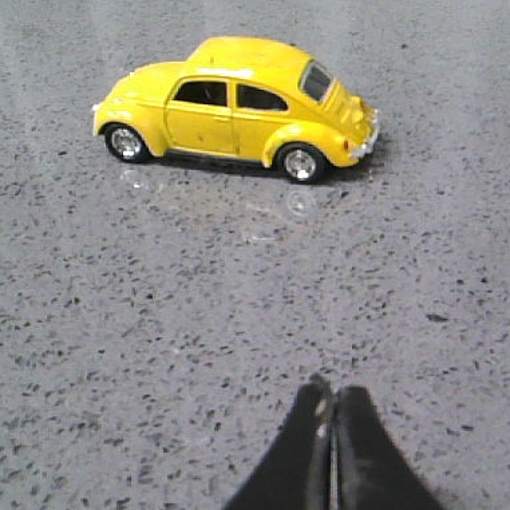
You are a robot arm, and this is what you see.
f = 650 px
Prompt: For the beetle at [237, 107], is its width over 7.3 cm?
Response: no

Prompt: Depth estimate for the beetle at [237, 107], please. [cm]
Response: about 23.6 cm

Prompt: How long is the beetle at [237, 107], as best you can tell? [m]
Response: about 0.105 m

